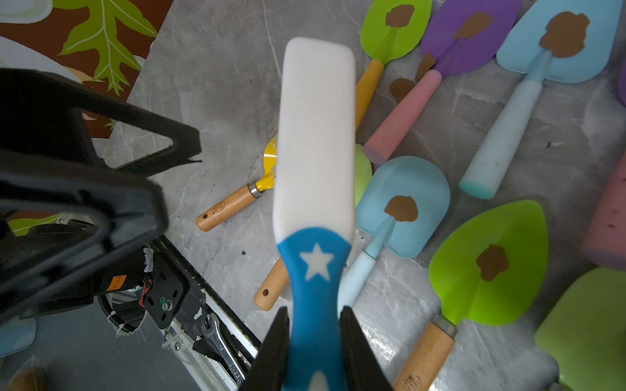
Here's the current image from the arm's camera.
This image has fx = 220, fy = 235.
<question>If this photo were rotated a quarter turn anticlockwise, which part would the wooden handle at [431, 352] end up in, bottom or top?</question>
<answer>top</answer>
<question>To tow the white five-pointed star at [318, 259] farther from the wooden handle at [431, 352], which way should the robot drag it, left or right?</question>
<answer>left</answer>
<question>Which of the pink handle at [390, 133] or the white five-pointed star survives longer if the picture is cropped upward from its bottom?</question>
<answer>the pink handle</answer>
